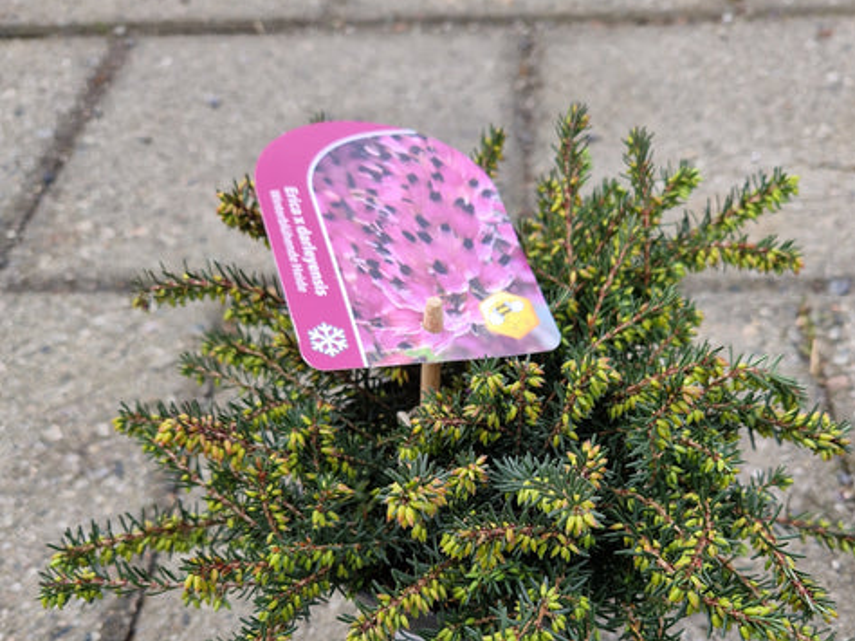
Q: the plant label @ (395, 250) how wide
Tell me briefly.
A: 7.4 centimetres
Q: I want to know how far the plant label @ (395, 250) is from the camera. Tell me briefly.
A: Maybe 30.4 centimetres.
Q: How broad is the plant tag stem? Tell me briefly.
A: 0.4 centimetres, roughly.
